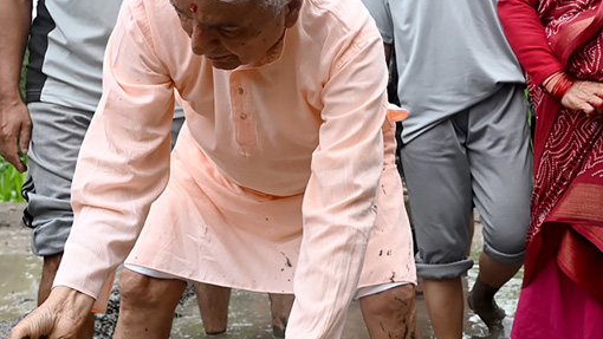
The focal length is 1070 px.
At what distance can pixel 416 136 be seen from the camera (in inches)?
169

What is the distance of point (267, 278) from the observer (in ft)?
9.61

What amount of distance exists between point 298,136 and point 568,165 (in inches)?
45.0

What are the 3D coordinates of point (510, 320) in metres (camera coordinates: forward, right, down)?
(4.68, 0.93, 0.67)

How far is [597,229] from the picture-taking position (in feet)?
10.9

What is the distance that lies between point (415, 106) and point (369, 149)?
5.95 feet

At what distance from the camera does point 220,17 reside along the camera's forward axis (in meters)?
2.35

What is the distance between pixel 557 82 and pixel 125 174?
157 cm

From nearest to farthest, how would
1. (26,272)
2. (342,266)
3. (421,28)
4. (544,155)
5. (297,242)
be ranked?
(342,266)
(297,242)
(544,155)
(421,28)
(26,272)

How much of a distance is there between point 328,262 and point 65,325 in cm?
60

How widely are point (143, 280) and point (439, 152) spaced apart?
170 cm

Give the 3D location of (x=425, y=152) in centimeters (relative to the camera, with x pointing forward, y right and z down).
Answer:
(424, 49, -7)

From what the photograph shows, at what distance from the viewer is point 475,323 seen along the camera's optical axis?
4711mm

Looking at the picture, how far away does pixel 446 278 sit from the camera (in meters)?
4.09

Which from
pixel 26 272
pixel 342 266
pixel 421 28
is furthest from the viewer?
pixel 26 272

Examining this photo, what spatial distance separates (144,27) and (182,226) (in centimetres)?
56

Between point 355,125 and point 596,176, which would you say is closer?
point 355,125

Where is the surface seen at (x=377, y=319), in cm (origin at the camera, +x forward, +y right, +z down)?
(276, 20, 39)

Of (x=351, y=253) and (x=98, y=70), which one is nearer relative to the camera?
(x=351, y=253)

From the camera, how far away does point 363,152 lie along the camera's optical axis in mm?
2509

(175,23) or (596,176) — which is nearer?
(175,23)

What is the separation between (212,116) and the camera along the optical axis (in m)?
2.86

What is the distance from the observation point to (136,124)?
8.76 feet
